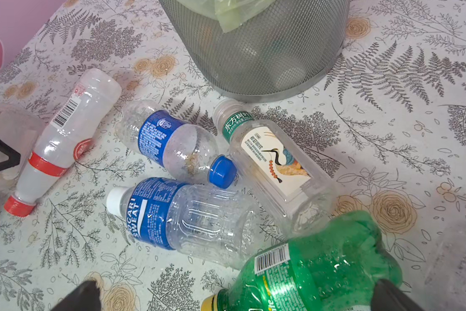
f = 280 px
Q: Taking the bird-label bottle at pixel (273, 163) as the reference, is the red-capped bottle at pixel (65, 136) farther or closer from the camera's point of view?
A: farther
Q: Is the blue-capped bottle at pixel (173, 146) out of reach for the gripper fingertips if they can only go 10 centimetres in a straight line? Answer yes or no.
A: yes
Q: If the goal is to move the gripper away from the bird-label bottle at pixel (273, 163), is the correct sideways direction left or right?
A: left
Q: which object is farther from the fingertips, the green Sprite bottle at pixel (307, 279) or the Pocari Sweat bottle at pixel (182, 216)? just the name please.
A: the Pocari Sweat bottle
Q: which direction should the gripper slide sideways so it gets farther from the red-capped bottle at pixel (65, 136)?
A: right
